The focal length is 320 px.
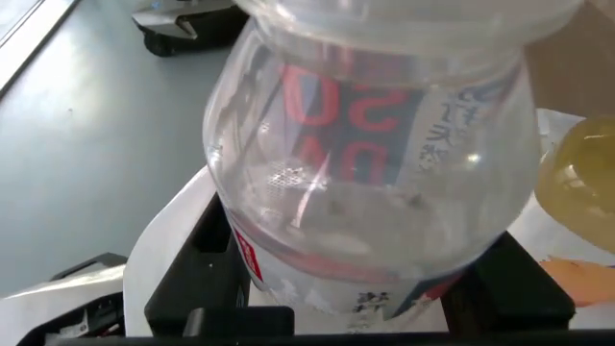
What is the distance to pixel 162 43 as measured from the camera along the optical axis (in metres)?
1.470

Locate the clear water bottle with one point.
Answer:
[374,164]

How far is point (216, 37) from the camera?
1.465 metres
